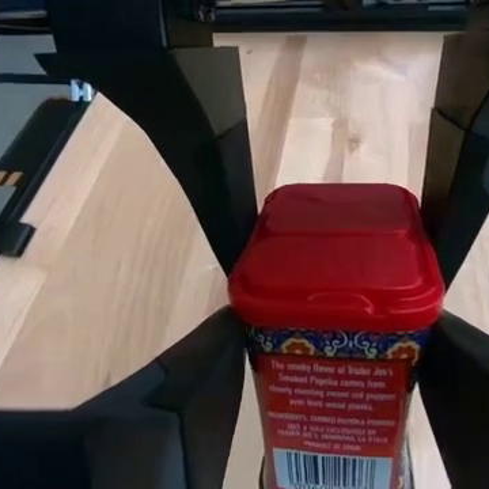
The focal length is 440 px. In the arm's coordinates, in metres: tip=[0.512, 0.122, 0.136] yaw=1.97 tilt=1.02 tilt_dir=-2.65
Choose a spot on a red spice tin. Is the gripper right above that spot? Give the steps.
Red spice tin: at (337, 290)
Where the gripper would land: (330, 322)
Gap right in the image ≈ 0.003 m
Gap up in the image ≈ -0.003 m
Image right, in the arm's axes = (cos(yaw), sin(yaw)) = (cos(1.97), sin(1.97)) = (-0.389, 0.921)
Image up, in the arm's axes = (-sin(yaw), cos(yaw)) = (-0.921, -0.389)
Move = gap right × image right + gap up × image up = 0.003 × (-0.389, 0.921) + (-0.003) × (-0.921, -0.389) = (0.002, 0.004) m
Goal = tip + move = (0.512, 0.122) + (0.002, 0.004) = (0.514, 0.126) m
Distance to move = √(0.002² + 0.004²) = 0.004 m
Lined up (within 0.02 m)? 0.004 < 0.02, so yes
